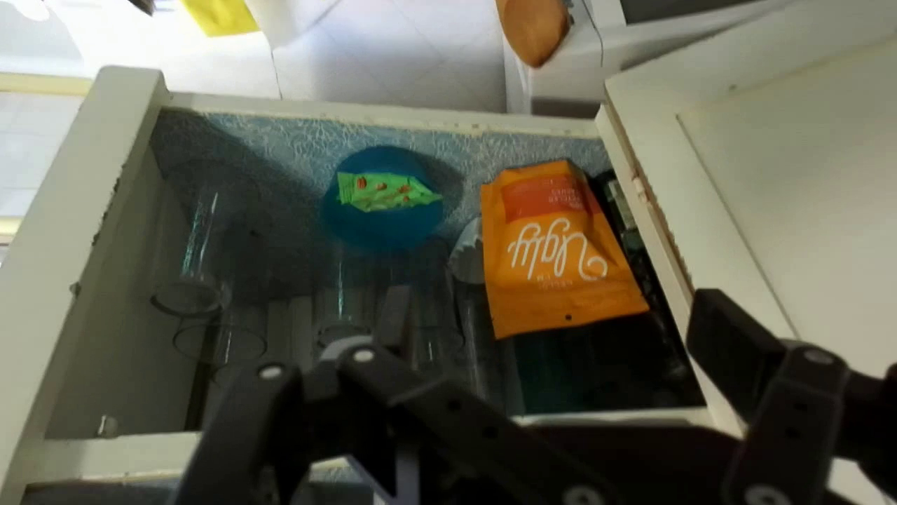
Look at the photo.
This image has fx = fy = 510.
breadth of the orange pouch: 128 millimetres.
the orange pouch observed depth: 474 millimetres.
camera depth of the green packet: 472 millimetres.
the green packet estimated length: 92 millimetres.
